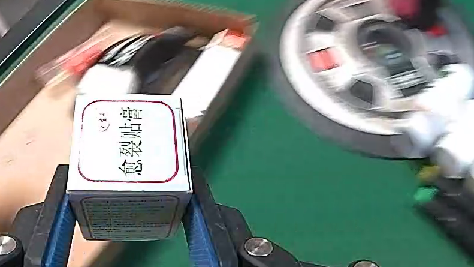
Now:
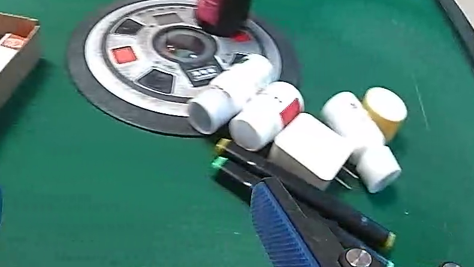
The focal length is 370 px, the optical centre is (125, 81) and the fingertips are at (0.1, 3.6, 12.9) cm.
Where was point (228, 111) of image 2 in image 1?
[434, 133]
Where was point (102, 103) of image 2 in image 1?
[304, 119]
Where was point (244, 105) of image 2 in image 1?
[449, 126]
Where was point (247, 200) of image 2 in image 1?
[446, 235]
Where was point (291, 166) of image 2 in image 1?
out of view
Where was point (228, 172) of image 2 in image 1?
[432, 206]
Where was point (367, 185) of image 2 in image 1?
out of view
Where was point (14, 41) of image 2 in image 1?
[232, 39]
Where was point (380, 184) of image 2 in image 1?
out of view
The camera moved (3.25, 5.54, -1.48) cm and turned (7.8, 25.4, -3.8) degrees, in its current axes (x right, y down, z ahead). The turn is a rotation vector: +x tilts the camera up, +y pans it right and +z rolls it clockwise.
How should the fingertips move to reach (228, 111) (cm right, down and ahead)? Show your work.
Match in image 1: (434, 133)
Lens distortion: too large to triangulate
Depth by eye ~ 26.2 cm
Right of the camera ~ 7.5 cm
Down from the camera ~ 2.2 cm
From the fingertips = (right, down, depth) - fingertips = (7.5, 2.2, 26.2) - (0.1, 3.6, 12.9) = (7.4, -1.4, 13.3) cm
Between the fingers? no
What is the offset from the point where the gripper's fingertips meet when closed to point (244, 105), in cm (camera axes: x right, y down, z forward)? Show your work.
Match in image 1: (449, 126)
Lens distortion: too large to triangulate
Depth by eye ~ 26.5 cm
Right of the camera ~ 8.9 cm
Down from the camera ~ 1.8 cm
From the fingertips = (right, down, depth) - fingertips = (8.9, 1.8, 26.5) - (0.1, 3.6, 12.9) = (8.8, -1.8, 13.6) cm
Between the fingers? no
